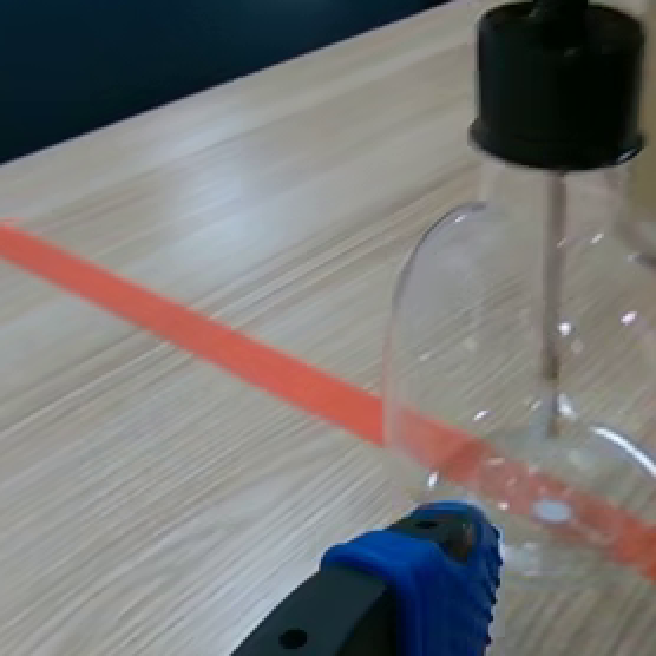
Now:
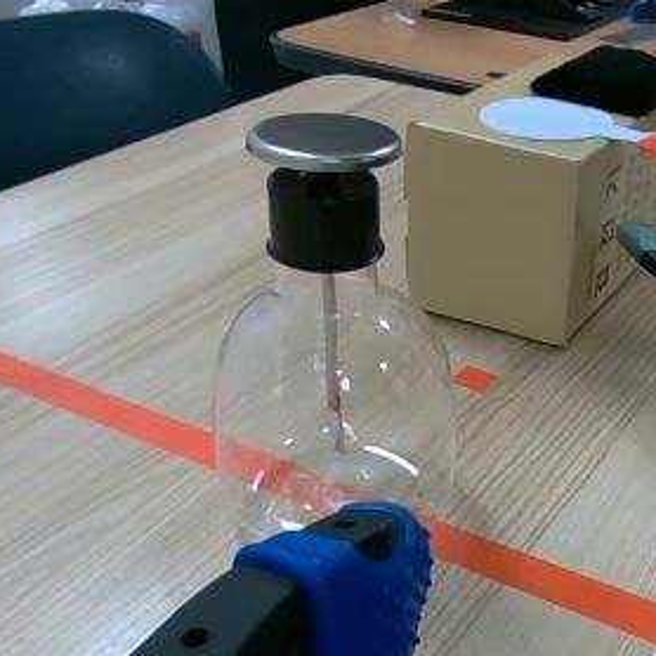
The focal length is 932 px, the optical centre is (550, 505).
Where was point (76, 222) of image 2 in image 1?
[242, 138]
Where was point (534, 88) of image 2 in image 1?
out of view
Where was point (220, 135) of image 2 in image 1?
[407, 42]
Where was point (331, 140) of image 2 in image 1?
out of view
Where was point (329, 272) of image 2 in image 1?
[559, 172]
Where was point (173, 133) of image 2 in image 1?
[355, 40]
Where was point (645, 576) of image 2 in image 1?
out of view
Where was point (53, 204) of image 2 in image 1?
[218, 118]
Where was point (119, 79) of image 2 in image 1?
out of view
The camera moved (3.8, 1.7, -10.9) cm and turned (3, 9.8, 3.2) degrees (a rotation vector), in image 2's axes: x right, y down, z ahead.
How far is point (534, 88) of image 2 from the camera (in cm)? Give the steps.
In image 1: out of view, so can't triangulate
Estimated depth ~ 51.5 cm
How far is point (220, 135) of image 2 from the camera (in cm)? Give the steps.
In image 1: (407, 42)
Lens distortion: small
Without the rotation = (407, 42) rotated by (-3, -9.8, -3.2) degrees = (218, 96)
Disparity in y = 96 - 135 = -39 px
Pixels from centre = 96 - 505 = -409 px
Depth = (focal length * move down - pixels from centre * move ahead) / disparity = (932 * 1.7 - (-409) * (-10.9)) / (-39) = (1584.4 - 4458.1) / (-39) = -2873.7 / (-39) = 73.7 cm
